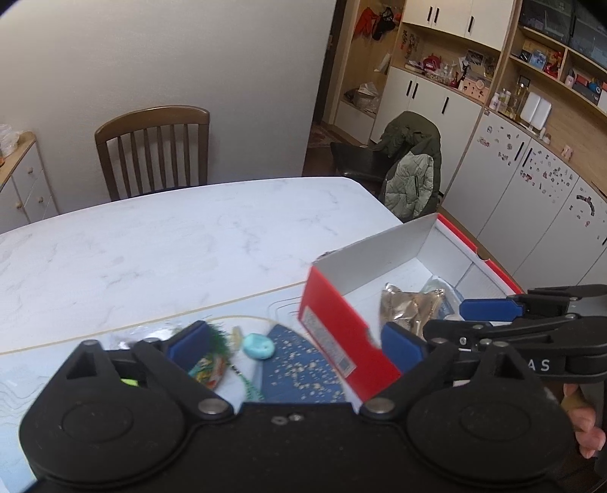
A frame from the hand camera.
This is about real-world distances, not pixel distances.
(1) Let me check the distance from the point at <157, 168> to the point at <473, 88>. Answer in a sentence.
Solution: The direct distance between the point at <157, 168> and the point at <473, 88> works out to 2.18 metres.
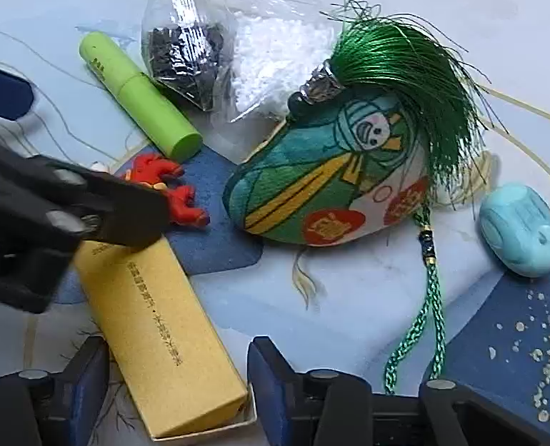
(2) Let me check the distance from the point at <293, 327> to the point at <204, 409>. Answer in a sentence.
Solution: The direct distance between the point at <293, 327> and the point at <204, 409> works out to 0.06 metres.
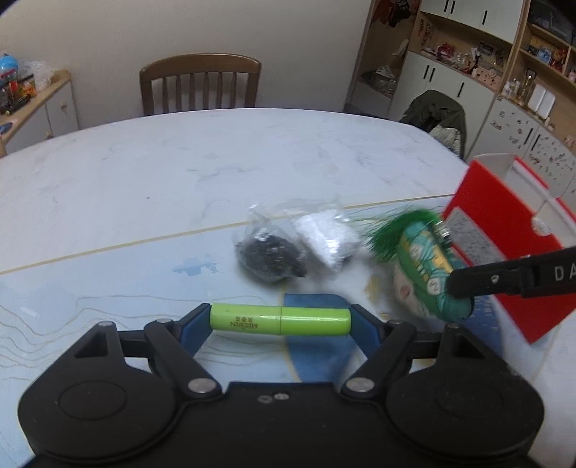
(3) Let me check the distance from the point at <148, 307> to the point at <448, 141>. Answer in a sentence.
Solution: The direct distance between the point at <148, 307> and the point at <448, 141> works out to 1.48 metres.
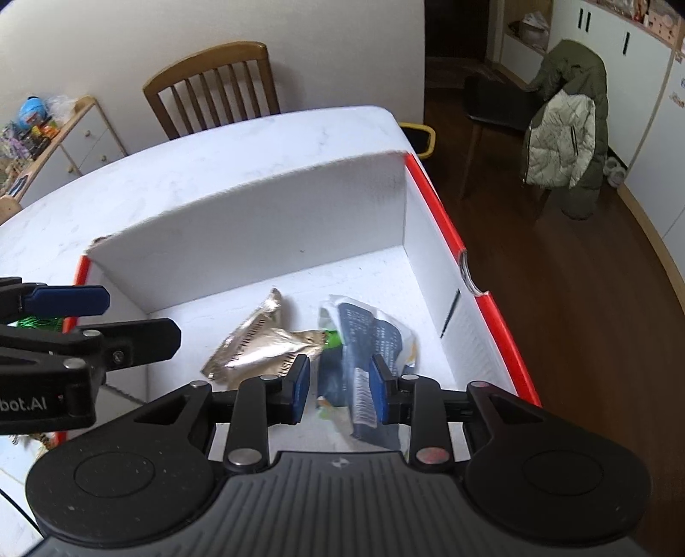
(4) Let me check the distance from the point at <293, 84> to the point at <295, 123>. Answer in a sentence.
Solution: The direct distance between the point at <293, 84> and the point at <295, 123> works out to 0.75 metres.
